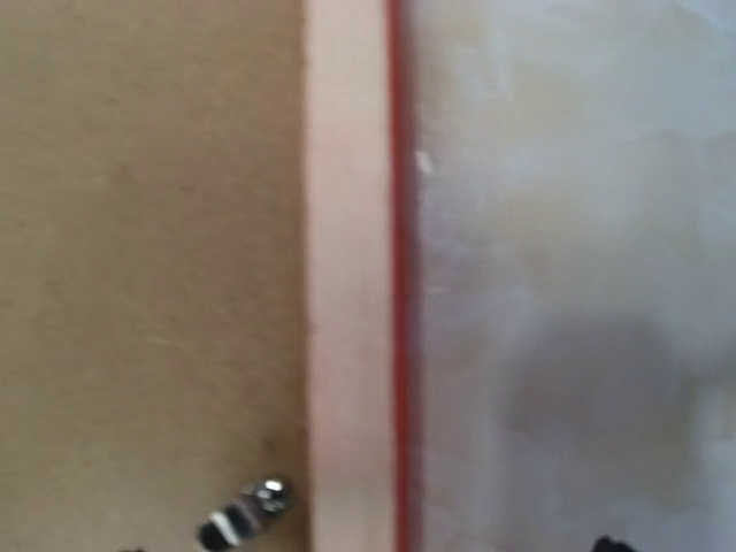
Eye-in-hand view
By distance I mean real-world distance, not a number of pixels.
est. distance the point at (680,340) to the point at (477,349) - 4 centimetres
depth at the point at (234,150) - 12 centimetres
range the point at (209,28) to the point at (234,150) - 3 centimetres
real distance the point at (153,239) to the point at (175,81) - 4 centimetres
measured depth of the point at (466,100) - 12 centimetres
